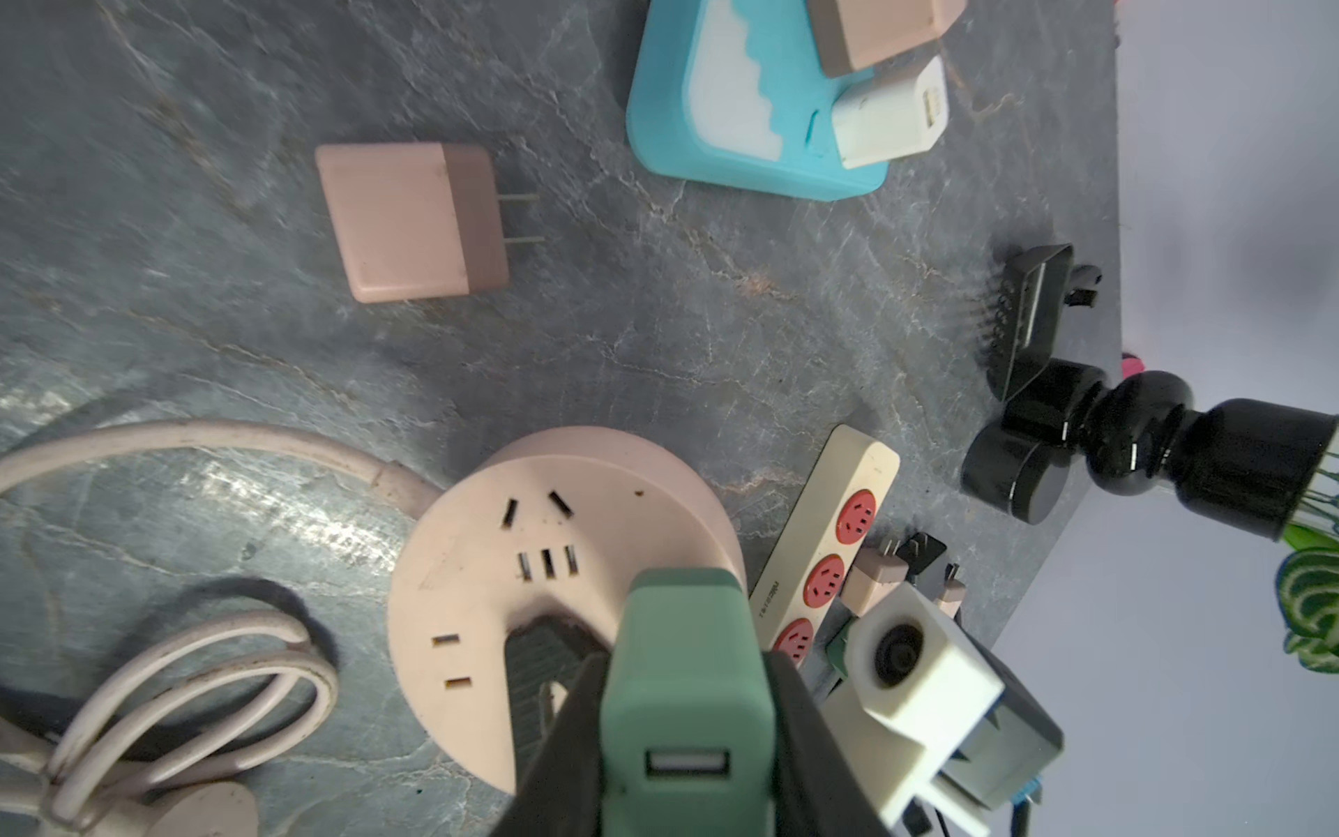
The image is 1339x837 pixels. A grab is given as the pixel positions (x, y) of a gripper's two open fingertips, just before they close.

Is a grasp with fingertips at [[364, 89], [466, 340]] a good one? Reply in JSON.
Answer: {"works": false, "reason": "blocked"}

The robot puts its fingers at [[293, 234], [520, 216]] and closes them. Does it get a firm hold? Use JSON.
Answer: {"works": true}

